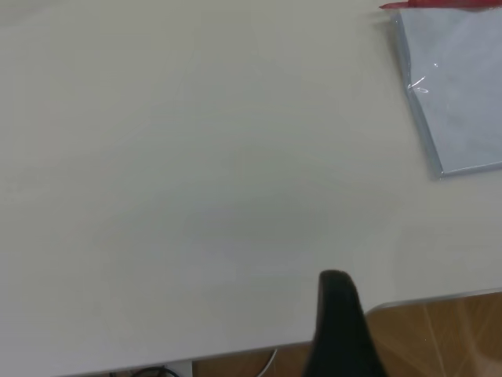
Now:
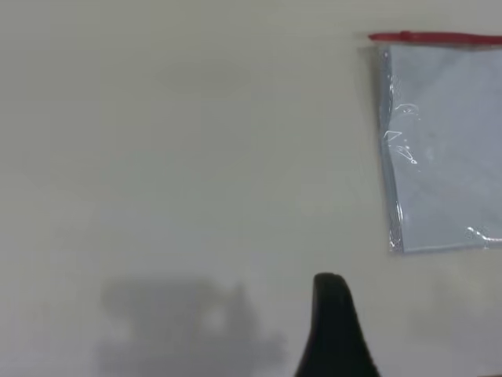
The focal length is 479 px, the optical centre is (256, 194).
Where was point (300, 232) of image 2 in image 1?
[341, 167]
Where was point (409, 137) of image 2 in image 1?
[431, 81]
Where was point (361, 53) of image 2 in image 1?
[377, 27]
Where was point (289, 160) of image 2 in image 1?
[323, 112]
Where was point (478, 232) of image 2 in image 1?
out of view
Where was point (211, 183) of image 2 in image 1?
[257, 136]
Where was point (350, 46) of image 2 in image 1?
[365, 23]
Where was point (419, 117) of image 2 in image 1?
[437, 65]
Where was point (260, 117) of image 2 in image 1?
[294, 82]
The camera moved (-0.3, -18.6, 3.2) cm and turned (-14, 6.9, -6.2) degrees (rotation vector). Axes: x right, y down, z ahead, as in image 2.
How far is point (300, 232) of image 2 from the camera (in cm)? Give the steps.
Same point in image 1: (341, 167)
Lens distortion: small
Corrected for the turn = (341, 167) rotated by (14, -6.9, 6.2) degrees = (294, 54)
Disparity in y = 54 - 232 = -178 px
Pixels from centre = 54 - 194 = -140 px
Depth = (focal length * move down - pixels from centre * move ahead) / disparity = (479 * (-18.6) - (-140) * 3.2) / (-178) = (-8909.4 - (-448)) / (-178) = -8461.4 / (-178) = 47.5 cm
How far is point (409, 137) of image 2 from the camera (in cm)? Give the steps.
Same point in image 1: (431, 81)
Lens distortion: small
Corrected for the turn = (431, 81) rotated by (14, -6.9, 6.2) degrees = (398, -27)
Disparity in y = -27 - 137 = -164 px
Pixels from centre = -27 - 194 = -221 px
Depth = (focal length * move down - pixels from centre * move ahead) / disparity = (479 * (-18.6) - (-221) * 3.2) / (-164) = (-8909.4 - (-707.2)) / (-164) = -8202.2 / (-164) = 50.0 cm
